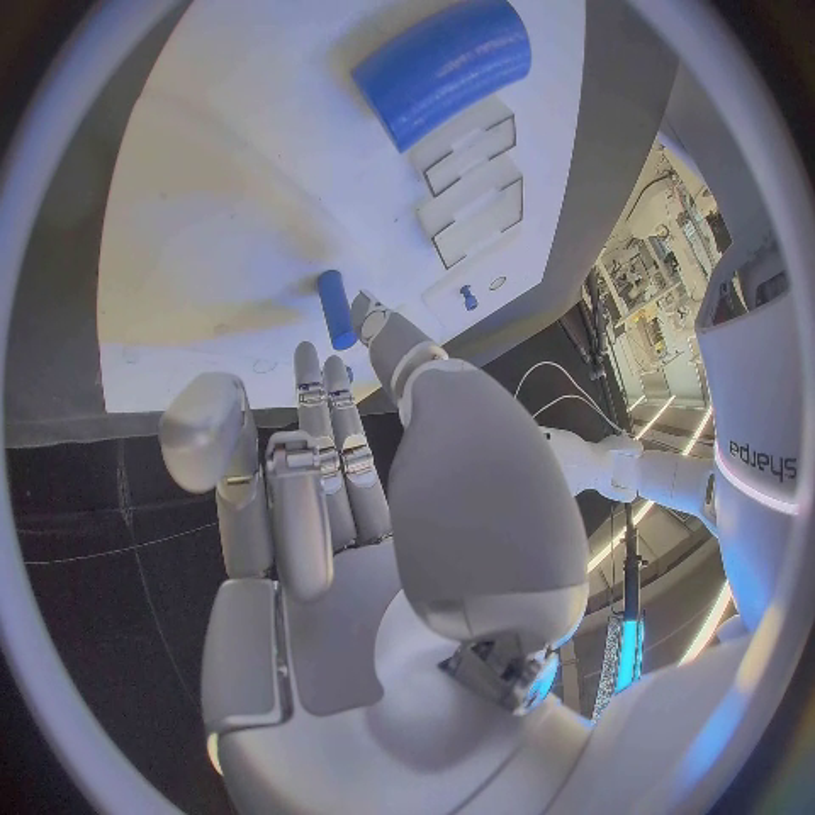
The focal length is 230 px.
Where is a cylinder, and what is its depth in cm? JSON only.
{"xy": [330, 284], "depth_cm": 12.9}
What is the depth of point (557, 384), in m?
0.671
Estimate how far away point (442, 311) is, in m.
0.257
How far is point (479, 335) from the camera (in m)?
0.420
